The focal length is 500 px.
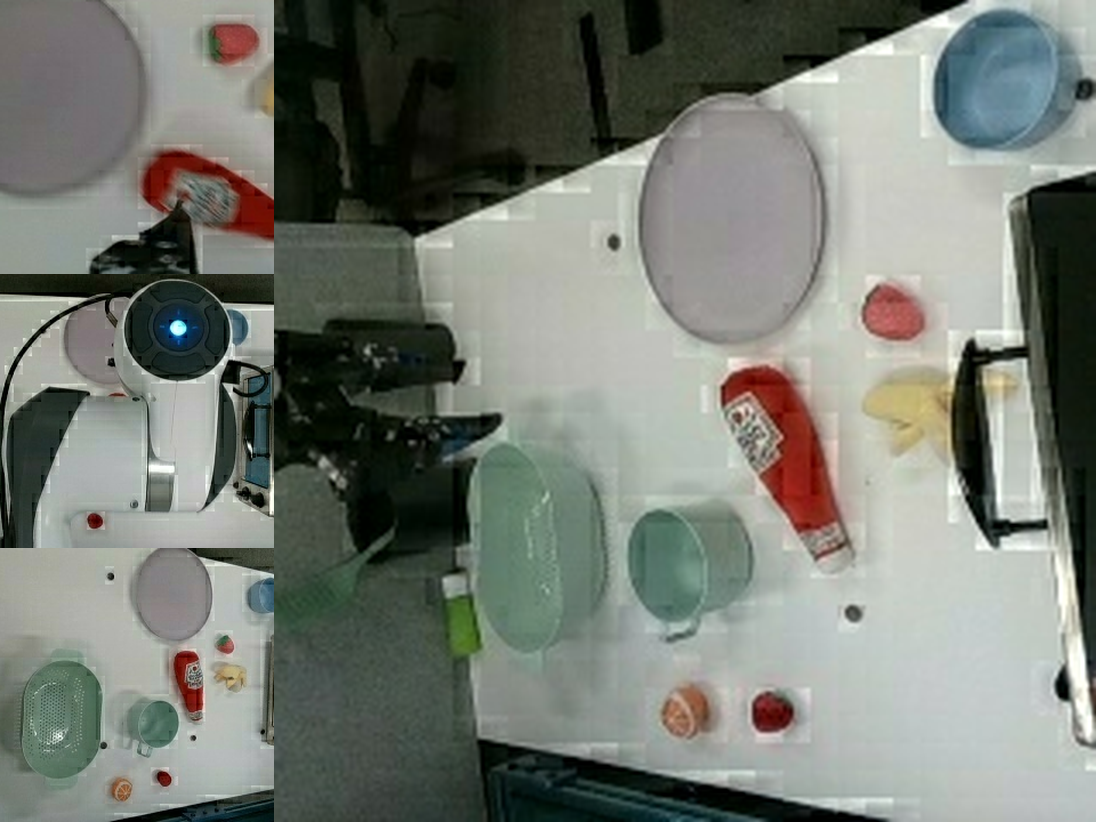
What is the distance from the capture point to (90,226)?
0.578m

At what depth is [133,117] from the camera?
0.563 metres

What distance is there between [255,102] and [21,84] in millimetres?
263

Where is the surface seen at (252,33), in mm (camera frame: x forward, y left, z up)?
(572, -133, 120)

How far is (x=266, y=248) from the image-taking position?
57.2 centimetres

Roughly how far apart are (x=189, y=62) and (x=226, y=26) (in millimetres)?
59

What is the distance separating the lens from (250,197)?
54.7cm

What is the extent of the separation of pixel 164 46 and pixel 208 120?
0.100m

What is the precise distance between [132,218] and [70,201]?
7.3cm

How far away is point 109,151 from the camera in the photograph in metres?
0.560

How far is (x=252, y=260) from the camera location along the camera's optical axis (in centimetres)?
57.2

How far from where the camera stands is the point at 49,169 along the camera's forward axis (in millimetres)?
557

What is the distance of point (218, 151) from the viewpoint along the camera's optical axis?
577 millimetres

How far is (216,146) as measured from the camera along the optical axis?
57.8 cm

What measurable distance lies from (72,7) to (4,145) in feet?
0.544

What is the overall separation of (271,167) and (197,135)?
3.71 inches

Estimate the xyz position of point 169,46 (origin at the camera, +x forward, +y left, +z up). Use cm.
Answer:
(57.6, -3.8, 10.5)

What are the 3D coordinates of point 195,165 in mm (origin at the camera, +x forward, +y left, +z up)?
(556, -65, -33)
